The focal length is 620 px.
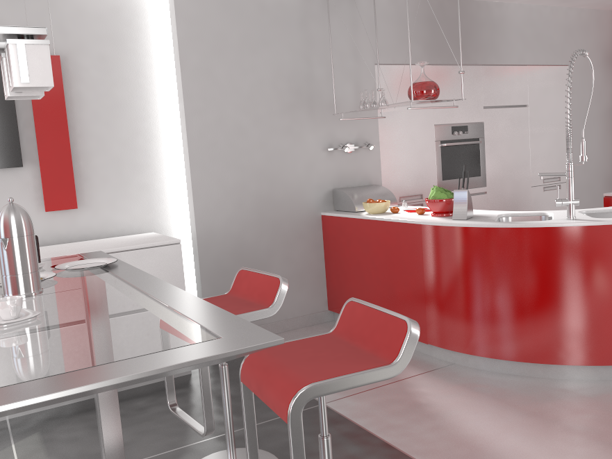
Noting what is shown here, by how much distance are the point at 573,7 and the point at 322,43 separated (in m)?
3.00

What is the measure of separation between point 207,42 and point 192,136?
2.21 feet

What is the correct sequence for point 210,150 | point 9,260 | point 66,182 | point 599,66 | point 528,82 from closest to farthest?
point 9,260 < point 66,182 < point 210,150 < point 528,82 < point 599,66

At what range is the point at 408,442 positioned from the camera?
2.83m

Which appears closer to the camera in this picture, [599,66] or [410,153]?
[410,153]

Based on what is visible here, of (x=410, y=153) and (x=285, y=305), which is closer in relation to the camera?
(x=285, y=305)

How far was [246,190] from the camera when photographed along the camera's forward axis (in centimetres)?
454

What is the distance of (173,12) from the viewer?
4.21 metres

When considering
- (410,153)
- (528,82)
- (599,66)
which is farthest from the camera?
(599,66)

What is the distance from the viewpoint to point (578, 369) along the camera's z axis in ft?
11.2

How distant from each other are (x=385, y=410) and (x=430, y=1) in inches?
142

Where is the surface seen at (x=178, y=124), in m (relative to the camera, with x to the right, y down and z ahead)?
(-0.92, -0.76, 4.46)

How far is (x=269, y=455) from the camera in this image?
2.79m

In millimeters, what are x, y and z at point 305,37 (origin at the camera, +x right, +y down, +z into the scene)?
(-5, -1462, 4687)

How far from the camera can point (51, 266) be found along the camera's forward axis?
7.38ft

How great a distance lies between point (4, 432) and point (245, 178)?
7.36 ft

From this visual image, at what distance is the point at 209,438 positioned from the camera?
303cm

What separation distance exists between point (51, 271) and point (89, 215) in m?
2.11

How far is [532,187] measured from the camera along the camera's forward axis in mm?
6045

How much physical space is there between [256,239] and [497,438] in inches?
92.5

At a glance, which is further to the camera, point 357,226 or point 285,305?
point 285,305

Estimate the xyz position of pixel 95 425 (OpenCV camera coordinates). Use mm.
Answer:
(-1120, 1042, 3282)

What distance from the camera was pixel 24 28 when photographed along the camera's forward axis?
1.60 meters
